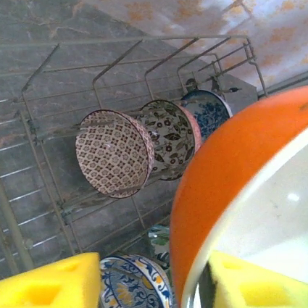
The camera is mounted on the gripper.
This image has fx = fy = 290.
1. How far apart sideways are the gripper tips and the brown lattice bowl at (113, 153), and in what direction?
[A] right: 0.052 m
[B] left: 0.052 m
B
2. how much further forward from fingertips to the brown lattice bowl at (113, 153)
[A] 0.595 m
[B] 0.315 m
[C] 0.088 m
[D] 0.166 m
B
